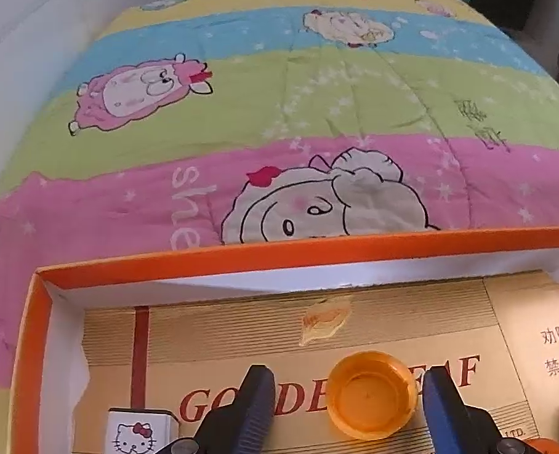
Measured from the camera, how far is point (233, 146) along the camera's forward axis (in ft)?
0.71

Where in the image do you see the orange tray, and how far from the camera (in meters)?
(346, 250), 0.132 meters

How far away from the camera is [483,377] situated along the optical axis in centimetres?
12.1

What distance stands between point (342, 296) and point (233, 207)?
70 mm

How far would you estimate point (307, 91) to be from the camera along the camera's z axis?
252 millimetres

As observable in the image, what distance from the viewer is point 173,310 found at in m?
0.15

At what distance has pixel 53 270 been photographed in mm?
127

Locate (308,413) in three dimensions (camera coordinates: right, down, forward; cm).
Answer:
(0.8, 6.4, 12.0)

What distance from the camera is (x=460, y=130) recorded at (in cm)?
22.5

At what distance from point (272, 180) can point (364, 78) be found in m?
0.13

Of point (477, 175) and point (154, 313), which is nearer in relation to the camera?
point (154, 313)

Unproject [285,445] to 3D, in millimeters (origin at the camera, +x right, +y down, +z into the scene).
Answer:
(0, 73, 113)

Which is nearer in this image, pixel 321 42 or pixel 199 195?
pixel 199 195

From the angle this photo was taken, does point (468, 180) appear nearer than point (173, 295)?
No

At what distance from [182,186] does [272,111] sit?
0.08m

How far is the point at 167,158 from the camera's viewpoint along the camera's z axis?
0.699ft

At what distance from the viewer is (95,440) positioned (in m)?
0.11

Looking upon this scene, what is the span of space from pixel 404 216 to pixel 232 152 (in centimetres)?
10.1
